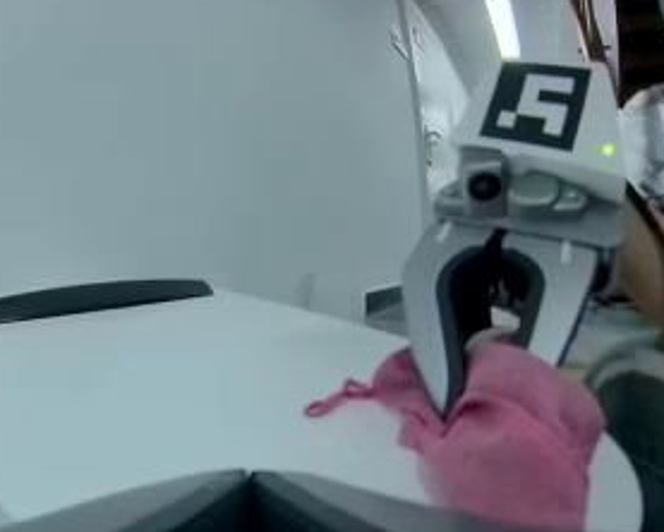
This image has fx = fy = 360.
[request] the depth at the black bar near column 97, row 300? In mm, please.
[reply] The black bar near column 97, row 300 sits about 336 mm away.
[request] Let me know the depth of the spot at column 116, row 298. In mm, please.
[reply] 359 mm or so.
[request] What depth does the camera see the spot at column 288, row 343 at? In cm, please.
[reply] Close to 30.2 cm.
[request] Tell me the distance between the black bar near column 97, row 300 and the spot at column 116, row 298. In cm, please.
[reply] I'd say 2.5 cm.
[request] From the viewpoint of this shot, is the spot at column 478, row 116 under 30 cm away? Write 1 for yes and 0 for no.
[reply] 1
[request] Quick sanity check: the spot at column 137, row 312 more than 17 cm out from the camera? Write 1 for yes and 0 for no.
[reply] 1
